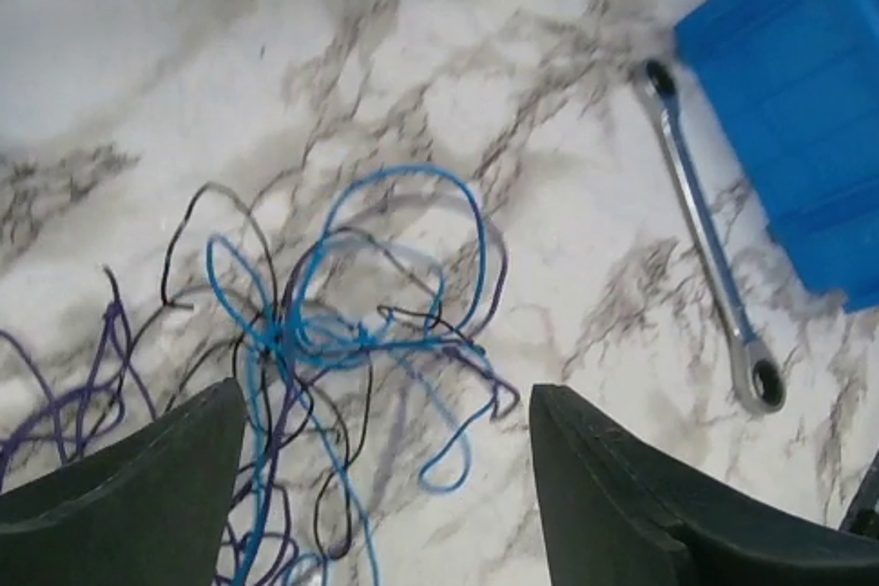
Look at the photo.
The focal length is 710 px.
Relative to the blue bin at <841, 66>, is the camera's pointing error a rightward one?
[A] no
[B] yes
A
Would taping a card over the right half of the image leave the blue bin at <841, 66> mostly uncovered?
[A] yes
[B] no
B
